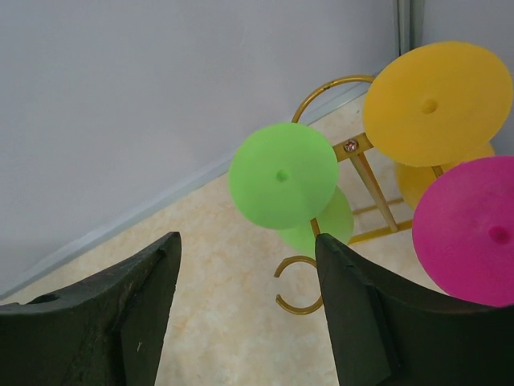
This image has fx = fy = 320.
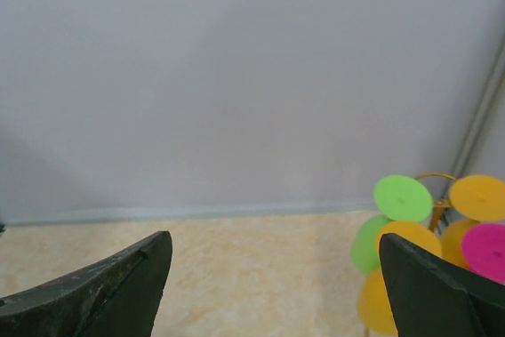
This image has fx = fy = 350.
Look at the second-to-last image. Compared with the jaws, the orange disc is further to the right in the image.
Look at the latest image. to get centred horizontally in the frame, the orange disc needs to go left.
